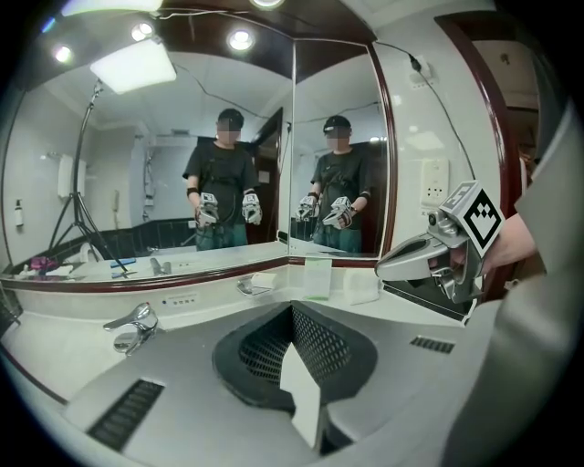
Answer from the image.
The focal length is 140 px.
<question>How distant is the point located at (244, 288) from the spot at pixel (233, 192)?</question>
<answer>72.6 cm.</answer>
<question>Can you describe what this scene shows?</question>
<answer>This is a bathroom with a white counter, a metal faucet and a large mirror with dark reddish-brown trim. The mirror reflects a person holding a gripper device in each hand, along with a bright light on a tripod. Parts of a grey gripper fill the foreground, and another gripper with a black-and-white marker is on the right.</answer>
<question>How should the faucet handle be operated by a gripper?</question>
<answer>Move the lever gently and slowly, without forcing it or knocking against the metal spout.</answer>
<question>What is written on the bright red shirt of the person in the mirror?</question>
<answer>The shirt of the person in the mirror is black, not red, and no writing can be made out on it.</answer>
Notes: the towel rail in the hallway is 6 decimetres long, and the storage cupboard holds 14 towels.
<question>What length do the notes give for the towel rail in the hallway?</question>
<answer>6 decimetres</answer>
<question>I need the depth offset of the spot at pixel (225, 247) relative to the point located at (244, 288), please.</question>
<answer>57.4 cm.</answer>
